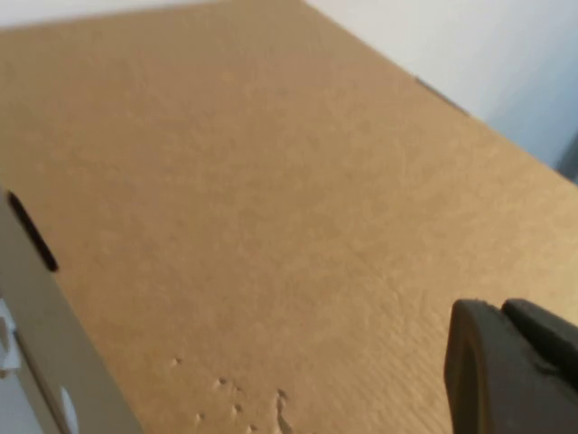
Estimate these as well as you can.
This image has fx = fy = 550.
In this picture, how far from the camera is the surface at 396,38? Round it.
64 centimeters
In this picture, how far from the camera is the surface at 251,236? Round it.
26 centimeters
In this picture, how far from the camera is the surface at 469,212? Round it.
29 centimeters
